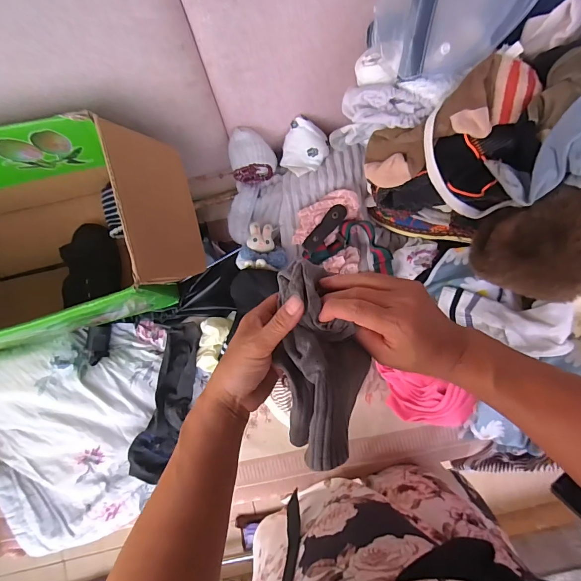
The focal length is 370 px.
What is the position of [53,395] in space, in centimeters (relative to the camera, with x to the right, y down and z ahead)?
(-40.1, 17.7, 62.0)

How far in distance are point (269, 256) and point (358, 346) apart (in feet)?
1.048

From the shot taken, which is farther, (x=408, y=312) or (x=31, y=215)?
(x=31, y=215)

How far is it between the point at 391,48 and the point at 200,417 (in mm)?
428

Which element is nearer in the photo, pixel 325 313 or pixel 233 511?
pixel 325 313

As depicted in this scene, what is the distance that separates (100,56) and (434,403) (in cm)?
65.3

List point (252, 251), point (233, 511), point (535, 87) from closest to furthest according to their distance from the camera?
point (535, 87) < point (252, 251) < point (233, 511)

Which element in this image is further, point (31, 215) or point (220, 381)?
point (31, 215)

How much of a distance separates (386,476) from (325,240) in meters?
0.412

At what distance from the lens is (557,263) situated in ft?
1.357

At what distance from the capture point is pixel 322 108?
1.988 ft

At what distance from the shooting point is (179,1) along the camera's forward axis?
443 mm

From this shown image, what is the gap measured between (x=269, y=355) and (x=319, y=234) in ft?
1.167

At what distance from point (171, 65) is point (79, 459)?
25.68 inches

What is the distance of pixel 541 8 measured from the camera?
1.392 ft

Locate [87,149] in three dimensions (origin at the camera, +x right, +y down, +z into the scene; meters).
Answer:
(-0.290, -0.202, 0.524)

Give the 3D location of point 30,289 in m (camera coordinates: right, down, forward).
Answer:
(-0.465, -0.002, 0.655)

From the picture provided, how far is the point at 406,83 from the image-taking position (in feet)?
1.423

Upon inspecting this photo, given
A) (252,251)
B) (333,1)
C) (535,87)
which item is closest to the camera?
(535,87)

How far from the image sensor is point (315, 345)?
30.6 cm

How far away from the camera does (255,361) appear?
0.295m

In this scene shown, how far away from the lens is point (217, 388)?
0.301m

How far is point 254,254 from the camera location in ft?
2.010
